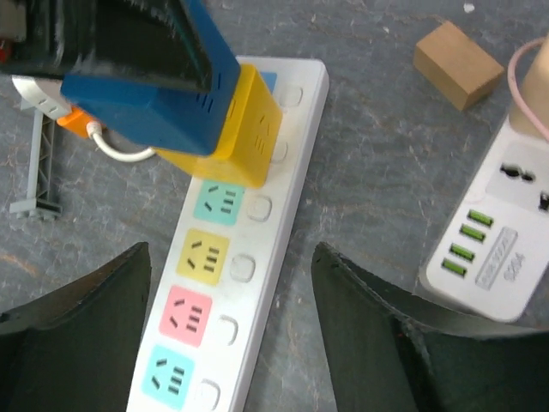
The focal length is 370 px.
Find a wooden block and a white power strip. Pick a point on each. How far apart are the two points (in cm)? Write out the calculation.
Wooden block: pixel (452, 62), depth ≈ 23.4 cm
White power strip: pixel (213, 302), depth ≈ 24.9 cm
Difference in the image plane ≈ 21.9 cm
Depth difference = 24.9 − 23.4 = 1.5 cm
Total distance = √(difference in the image plane² + depth difference²) = √(21.9² + 1.5²) = 22.0 cm
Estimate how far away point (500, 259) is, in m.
0.197
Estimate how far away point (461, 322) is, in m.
0.071
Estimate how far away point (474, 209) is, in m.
0.207
